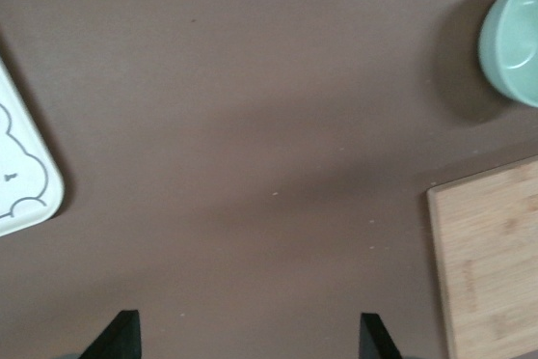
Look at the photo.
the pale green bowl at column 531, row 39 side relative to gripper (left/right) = right
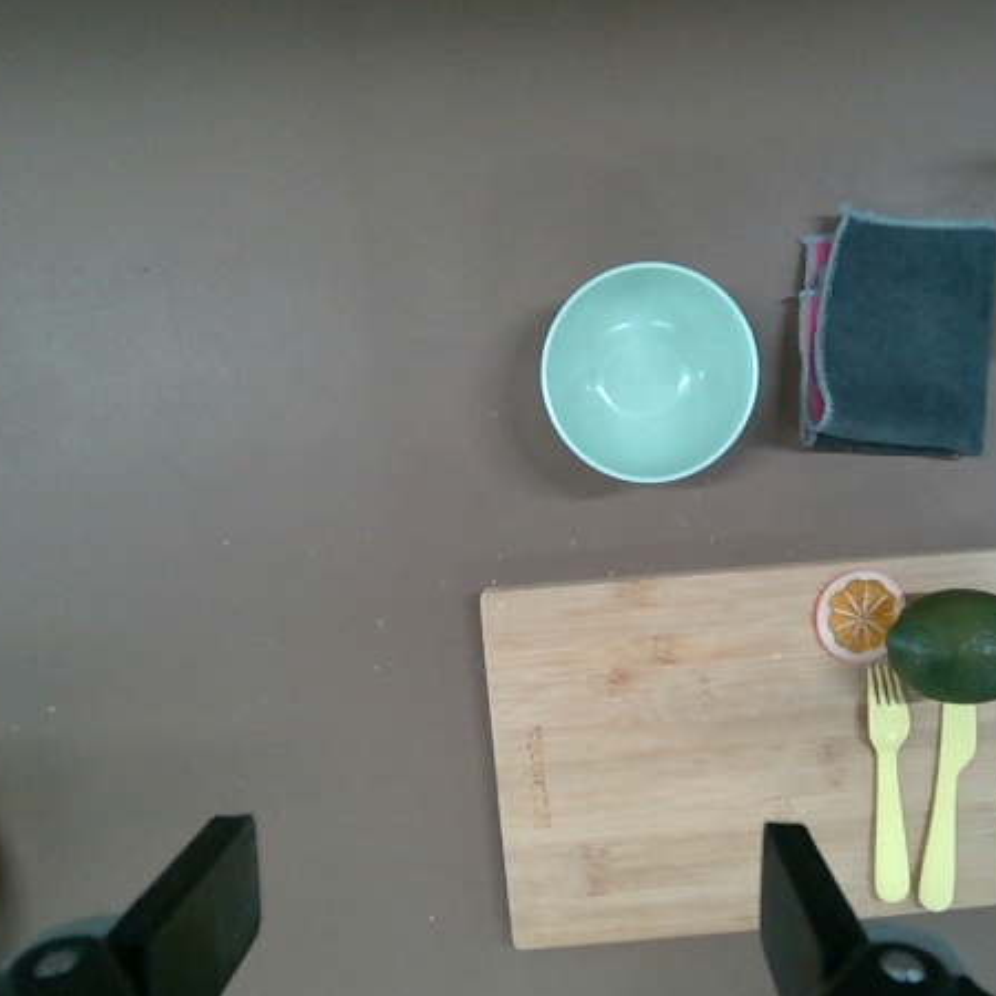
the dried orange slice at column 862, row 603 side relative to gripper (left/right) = right
